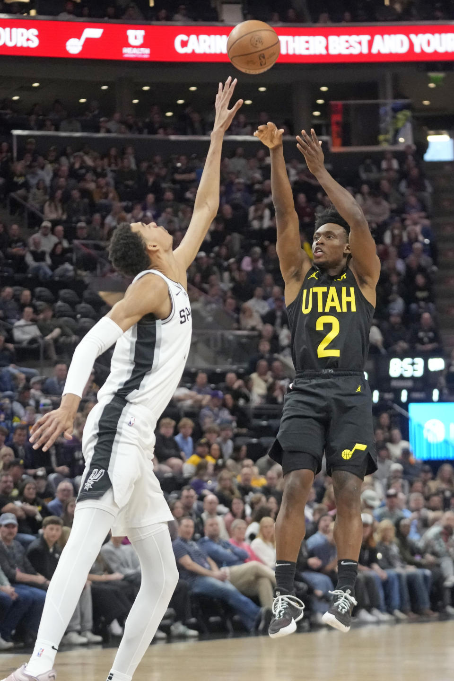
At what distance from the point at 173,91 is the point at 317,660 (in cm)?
1870

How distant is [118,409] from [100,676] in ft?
9.58

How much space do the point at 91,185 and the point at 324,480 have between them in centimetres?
814

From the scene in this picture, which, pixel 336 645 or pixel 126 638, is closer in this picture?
pixel 126 638

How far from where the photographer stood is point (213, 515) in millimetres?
10805

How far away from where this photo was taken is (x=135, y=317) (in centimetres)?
482

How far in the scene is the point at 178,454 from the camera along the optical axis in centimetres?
1223

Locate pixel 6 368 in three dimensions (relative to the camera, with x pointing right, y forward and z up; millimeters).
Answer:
(-2799, 12766, -358)

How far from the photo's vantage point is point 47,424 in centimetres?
443

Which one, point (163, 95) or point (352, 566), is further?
point (163, 95)

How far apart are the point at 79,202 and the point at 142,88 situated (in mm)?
7498

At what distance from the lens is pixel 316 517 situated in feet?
37.2

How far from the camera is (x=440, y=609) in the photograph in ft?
40.0

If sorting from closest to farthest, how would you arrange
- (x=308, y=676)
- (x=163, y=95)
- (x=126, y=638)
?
(x=126, y=638)
(x=308, y=676)
(x=163, y=95)

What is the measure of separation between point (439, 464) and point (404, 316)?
315 centimetres

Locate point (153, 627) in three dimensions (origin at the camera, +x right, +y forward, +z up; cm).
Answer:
(-37, 503, -144)

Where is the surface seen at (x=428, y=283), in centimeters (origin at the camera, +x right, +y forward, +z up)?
(374, 1859, 106)

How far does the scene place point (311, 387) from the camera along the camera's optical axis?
5469 mm

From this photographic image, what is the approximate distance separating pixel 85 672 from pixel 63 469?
157 inches

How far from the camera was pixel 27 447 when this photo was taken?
11219mm

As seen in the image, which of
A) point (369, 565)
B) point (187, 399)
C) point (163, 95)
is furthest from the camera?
point (163, 95)

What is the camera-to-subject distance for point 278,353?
1578cm

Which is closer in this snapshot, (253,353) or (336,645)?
(336,645)
